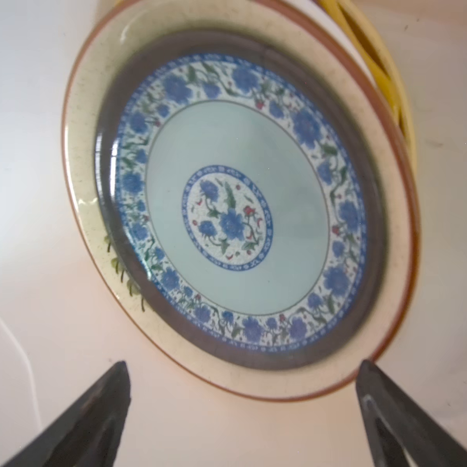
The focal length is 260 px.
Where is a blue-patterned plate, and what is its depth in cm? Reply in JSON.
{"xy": [240, 201], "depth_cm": 12.8}
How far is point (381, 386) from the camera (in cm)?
7.6
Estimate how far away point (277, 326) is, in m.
0.14
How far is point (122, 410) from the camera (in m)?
0.10
